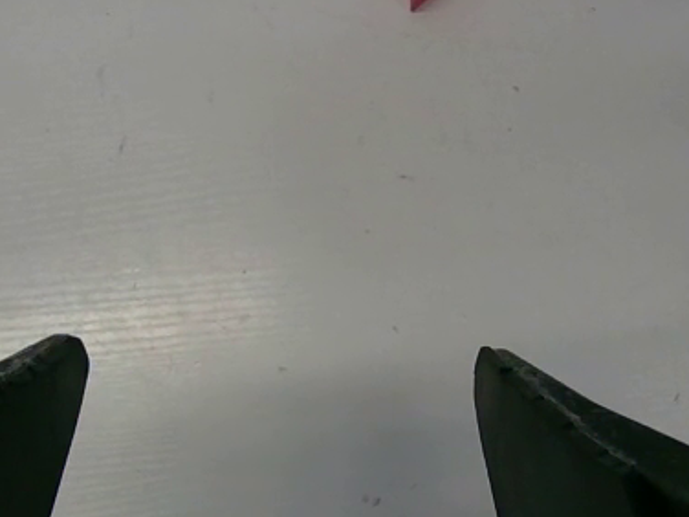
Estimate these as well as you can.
**Question:** For this image, determine the depth of the spot at [405, 398].
A: 354mm
B: 778mm
**Answer:** A

**Question:** Give me the range from the camera to the spot at [545, 334].
A: 515mm
B: 368mm
C: 187mm
D: 262mm
**Answer:** B

**Question:** From this vantage point, how far off is the spot at [63, 52]?
A: 174mm
B: 85mm
C: 42mm
D: 355mm
**Answer:** D

**Question:** Along the viewing direction, how far away is the spot at [87, 90]?
A: 536mm
B: 354mm
**Answer:** B

**Question:** Estimate the camera's range to the spot at [319, 336].
A: 352mm
B: 646mm
**Answer:** A

